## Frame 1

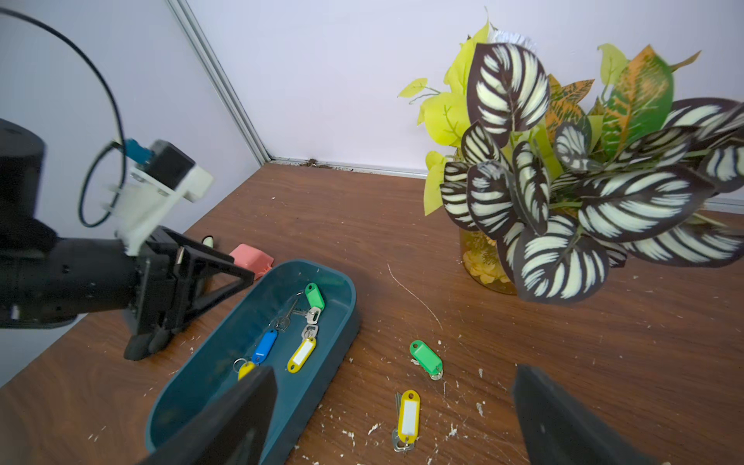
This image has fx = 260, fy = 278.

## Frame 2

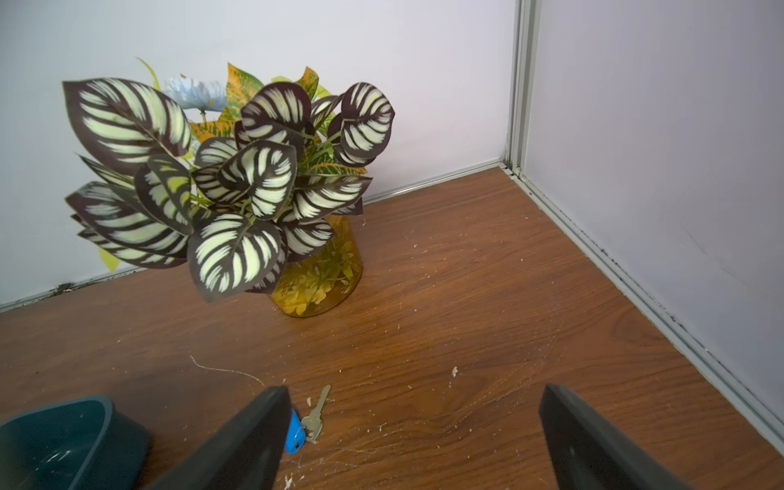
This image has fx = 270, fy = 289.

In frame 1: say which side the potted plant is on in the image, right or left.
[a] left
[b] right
b

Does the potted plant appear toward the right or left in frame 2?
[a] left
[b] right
a

